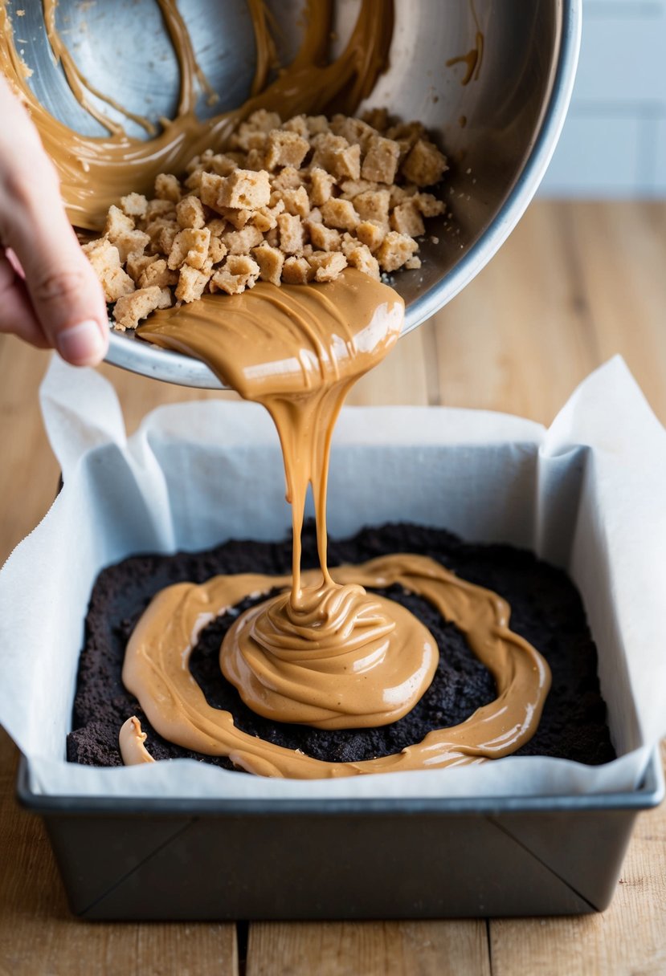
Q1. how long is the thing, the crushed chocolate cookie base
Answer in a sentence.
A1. At full length, the crushed chocolate cookie base measures close to 7.3 inches.

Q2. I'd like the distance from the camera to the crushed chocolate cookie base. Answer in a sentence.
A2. From where the picture was taken, the crushed chocolate cookie base is about 24.3 inches away.

